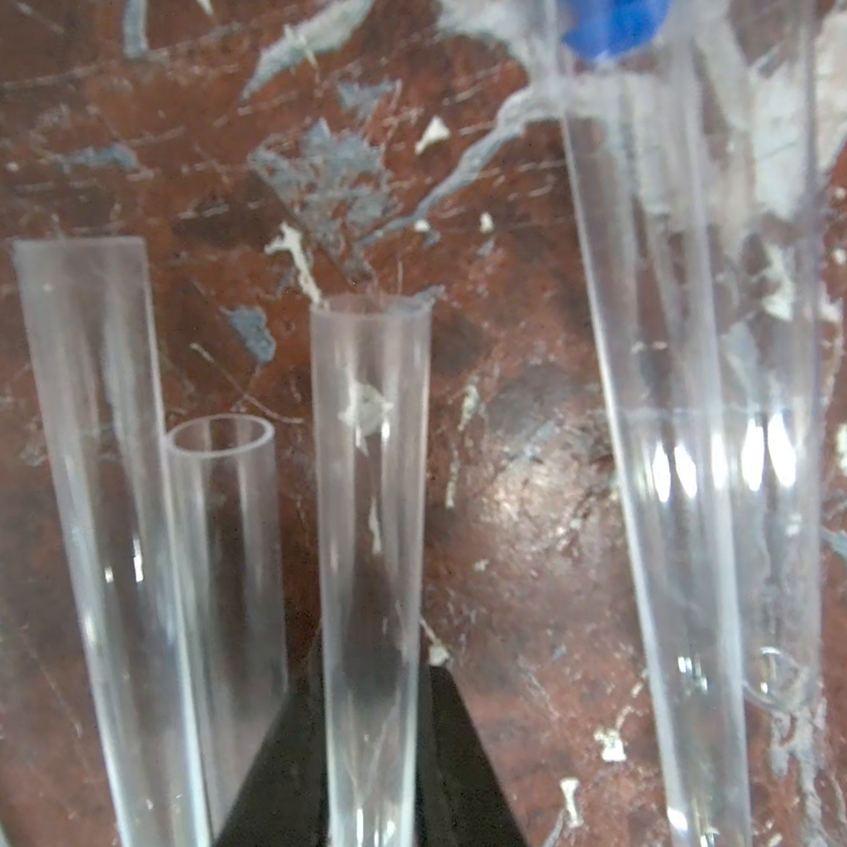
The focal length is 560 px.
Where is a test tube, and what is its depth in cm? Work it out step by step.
Location: (216, 449)
Edge pixels: (187, 626), (283, 621)
Size in the image = sqrt((283 - 187)**2 + (626 - 621)**2) = 96 px
True size ~ 1.6 cm
Depth = focal length * true size / size in the image = 560 * 1.6 / 96 = 9.3 cm
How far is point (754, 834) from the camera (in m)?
0.116
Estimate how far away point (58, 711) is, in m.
0.100
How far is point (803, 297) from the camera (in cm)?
8.6
